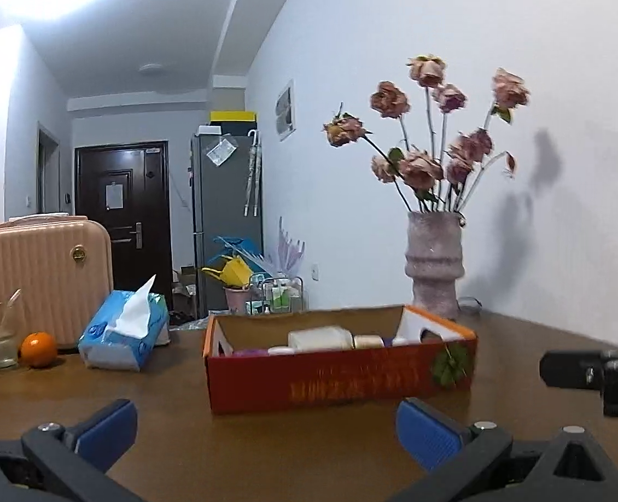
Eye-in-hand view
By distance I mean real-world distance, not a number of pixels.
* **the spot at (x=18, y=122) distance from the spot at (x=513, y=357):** 11.4 feet
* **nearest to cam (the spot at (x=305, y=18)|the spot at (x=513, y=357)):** the spot at (x=513, y=357)
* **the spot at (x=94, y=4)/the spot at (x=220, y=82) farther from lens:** the spot at (x=220, y=82)
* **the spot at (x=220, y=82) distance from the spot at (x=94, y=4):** 5.5 feet
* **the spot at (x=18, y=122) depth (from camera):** 8.3 feet
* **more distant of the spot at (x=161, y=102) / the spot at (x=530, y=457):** the spot at (x=161, y=102)
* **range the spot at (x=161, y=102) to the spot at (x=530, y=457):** 16.9 feet
